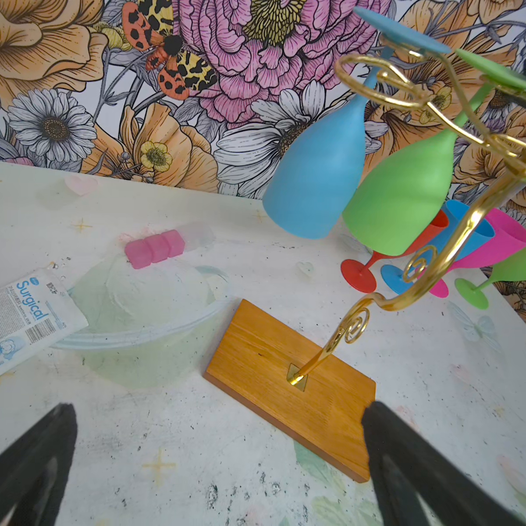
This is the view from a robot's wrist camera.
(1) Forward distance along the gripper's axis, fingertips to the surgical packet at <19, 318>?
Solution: About 20.9 cm
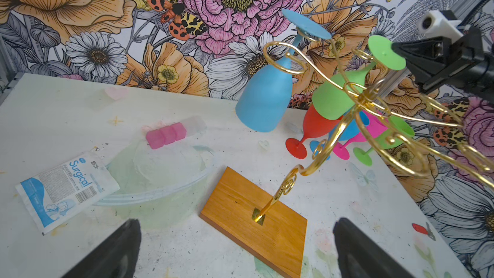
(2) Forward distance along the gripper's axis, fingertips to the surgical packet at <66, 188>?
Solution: About 18.9 cm
